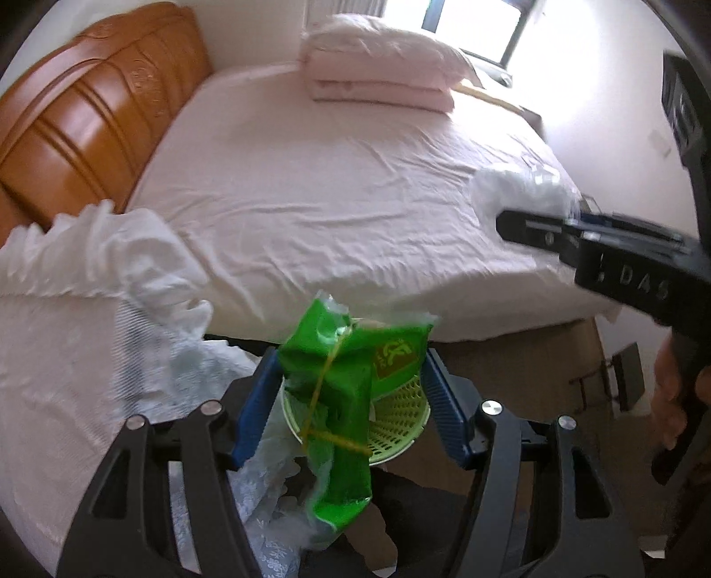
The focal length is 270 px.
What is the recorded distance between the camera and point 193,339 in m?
0.267

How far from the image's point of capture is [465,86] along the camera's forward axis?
119.0 cm

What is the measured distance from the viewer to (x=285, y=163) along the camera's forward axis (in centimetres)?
71.0

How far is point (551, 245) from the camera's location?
97mm

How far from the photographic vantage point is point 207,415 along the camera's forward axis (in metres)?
0.070

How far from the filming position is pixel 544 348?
3.565ft

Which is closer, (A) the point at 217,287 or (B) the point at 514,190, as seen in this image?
(B) the point at 514,190

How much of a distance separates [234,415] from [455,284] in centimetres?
58.8

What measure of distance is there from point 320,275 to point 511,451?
0.518 m

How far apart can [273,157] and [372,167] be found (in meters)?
0.293

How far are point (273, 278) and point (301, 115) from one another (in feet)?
2.215

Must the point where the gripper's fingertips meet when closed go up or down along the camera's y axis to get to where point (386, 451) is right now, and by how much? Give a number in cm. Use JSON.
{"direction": "down", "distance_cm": 24.7}

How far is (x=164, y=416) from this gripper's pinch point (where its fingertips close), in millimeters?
195

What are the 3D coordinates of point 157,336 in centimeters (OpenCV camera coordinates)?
(-17.8, 4.3, 20.4)

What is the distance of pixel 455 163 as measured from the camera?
0.819 metres

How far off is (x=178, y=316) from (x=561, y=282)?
955 mm

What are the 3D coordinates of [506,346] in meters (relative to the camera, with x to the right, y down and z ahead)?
(0.696, 0.252, 1.057)

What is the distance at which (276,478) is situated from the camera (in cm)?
47.2

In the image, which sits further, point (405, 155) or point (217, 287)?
point (405, 155)

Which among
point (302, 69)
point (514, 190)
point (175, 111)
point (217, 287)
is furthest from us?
point (302, 69)

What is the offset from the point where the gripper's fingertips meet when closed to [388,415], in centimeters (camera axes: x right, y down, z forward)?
(9.1, 26.1, 46.6)

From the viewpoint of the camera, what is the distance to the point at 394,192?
704 mm

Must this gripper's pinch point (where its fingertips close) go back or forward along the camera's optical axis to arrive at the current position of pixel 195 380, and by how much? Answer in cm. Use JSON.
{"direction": "forward", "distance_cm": 12.8}

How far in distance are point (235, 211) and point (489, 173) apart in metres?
0.610

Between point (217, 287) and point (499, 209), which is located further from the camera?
point (217, 287)

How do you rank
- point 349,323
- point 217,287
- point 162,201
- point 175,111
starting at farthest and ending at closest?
point 175,111, point 162,201, point 217,287, point 349,323

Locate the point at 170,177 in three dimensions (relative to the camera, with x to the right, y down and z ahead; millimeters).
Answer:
(-537, -336, 641)
